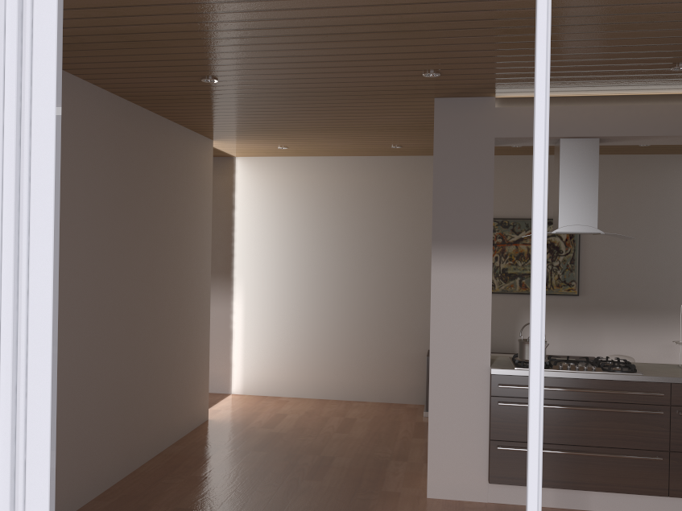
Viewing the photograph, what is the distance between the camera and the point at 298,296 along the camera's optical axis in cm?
798

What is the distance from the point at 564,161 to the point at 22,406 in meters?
4.00

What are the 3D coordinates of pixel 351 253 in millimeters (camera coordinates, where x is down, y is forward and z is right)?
(-18, 7886, 114)

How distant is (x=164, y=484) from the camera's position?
4979 mm

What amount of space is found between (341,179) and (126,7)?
493cm

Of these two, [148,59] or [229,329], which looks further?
[229,329]

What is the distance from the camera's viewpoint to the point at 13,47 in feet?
5.09

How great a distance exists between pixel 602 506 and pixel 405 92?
9.76 ft

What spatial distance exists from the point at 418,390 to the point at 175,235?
332 centimetres

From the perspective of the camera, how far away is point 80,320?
443cm

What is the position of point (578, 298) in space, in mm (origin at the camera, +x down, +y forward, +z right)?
(445, 7525, 2474)

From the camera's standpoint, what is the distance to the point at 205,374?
678 cm

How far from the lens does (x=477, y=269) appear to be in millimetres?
4789

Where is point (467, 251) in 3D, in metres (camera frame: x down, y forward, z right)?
(-0.03, 4.80, 0.84)

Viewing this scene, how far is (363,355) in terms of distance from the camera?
7.87 m

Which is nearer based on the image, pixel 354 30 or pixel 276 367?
pixel 354 30

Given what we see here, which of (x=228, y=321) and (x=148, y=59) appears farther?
(x=228, y=321)

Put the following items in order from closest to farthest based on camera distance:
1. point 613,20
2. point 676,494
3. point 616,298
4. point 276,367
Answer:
point 613,20, point 676,494, point 616,298, point 276,367

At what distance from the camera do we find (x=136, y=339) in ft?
17.2

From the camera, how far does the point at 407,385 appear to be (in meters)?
7.80

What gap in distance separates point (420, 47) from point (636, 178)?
4628 mm

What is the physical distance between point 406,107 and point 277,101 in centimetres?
93

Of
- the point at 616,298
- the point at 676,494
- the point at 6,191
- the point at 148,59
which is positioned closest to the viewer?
the point at 6,191
